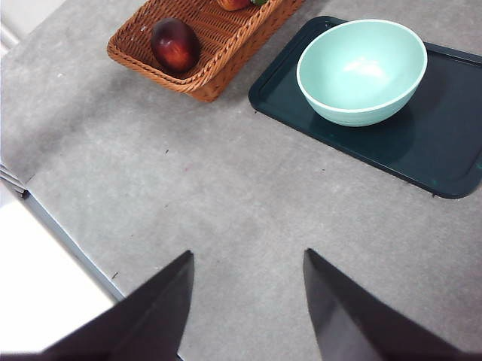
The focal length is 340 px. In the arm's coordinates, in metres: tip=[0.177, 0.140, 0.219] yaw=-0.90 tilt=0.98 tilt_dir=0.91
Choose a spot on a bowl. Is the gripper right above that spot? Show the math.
Bowl: at (360, 71)
Where the gripper would land: (323, 338)
Gap right in the image ≈ 0.075 m
Gap up in the image ≈ 0.272 m
Image right, in the arm's axes = (cos(yaw), sin(yaw)) = (cos(-0.90), sin(-0.90)) = (0.622, -0.783)
Image up, in the arm's axes = (-sin(yaw), cos(yaw)) = (0.783, 0.622)
Move = gap right * image right + gap up * image up = 0.075 * (0.622, -0.783) + 0.272 * (0.783, 0.622) = (0.260, 0.110) m
Target = tip + move = (0.177, 0.140) + (0.260, 0.110) = (0.437, 0.250) m
Length of the move = sqrt(0.260^2 + 0.110^2) = 0.282 m
Lined up (within 0.02 m)? 0.282 >= 0.02, so no
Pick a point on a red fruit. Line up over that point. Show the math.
Red fruit: at (175, 41)
Where the gripper would land: (323, 338)
Gap right in the image ≈ -0.138 m
Gap up in the image ≈ 0.341 m
Image right, in the arm's axes = (cos(yaw), sin(yaw)) = (cos(-0.90), sin(-0.90)) = (0.622, -0.783)
Image up, in the arm's axes = (-sin(yaw), cos(yaw)) = (0.783, 0.622)
Move = gap right * image right + gap up * image up = -0.138 * (0.622, -0.783) + 0.341 * (0.783, 0.622) = (0.181, 0.320) m
Target = tip + move = (0.177, 0.140) + (0.181, 0.320) = (0.358, 0.460) m
Length of the move = sqrt(0.181^2 + 0.320^2) = 0.368 m
Lined up already (within 0.02 m)? 0.368 >= 0.02, so no
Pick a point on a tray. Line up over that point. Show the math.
Tray: at (427, 146)
Where the gripper would land: (323, 338)
Gap right in the image ≈ 0.120 m
Gap up in the image ≈ 0.165 m
Image right, in the arm's axes = (cos(yaw), sin(yaw)) = (cos(-0.90), sin(-0.90)) = (0.622, -0.783)
Image up, in the arm's axes = (-sin(yaw), cos(yaw)) = (0.783, 0.622)
Move = gap right * image right + gap up * image up = 0.120 * (0.622, -0.783) + 0.165 * (0.783, 0.622) = (0.204, 0.009) m
Target = tip + move = (0.177, 0.140) + (0.204, 0.009) = (0.381, 0.149) m
Length of the move = sqrt(0.204^2 + 0.009^2) = 0.204 m
Lined up already (within 0.02 m)? 0.204 >= 0.02, so no
